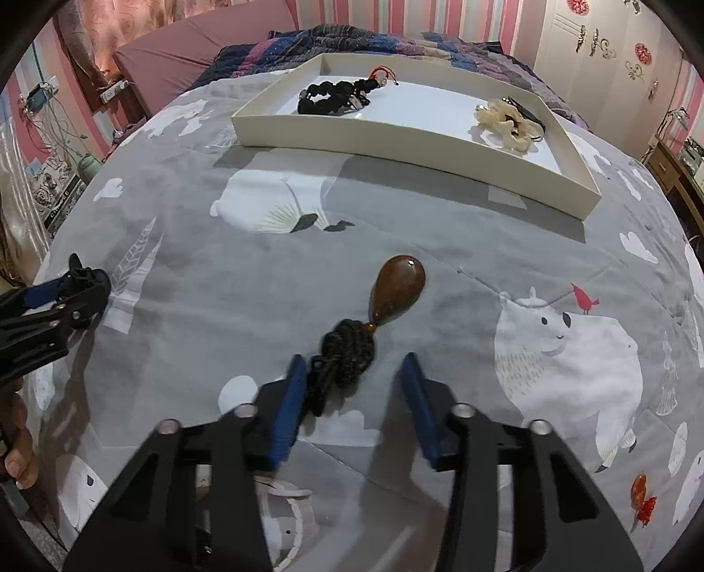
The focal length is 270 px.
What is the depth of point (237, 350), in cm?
13.1
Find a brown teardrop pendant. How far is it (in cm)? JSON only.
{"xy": [398, 286], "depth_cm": 13.7}
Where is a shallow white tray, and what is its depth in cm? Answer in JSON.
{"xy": [413, 145], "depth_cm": 18.0}
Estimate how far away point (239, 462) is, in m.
0.052
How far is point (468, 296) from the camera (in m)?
0.143
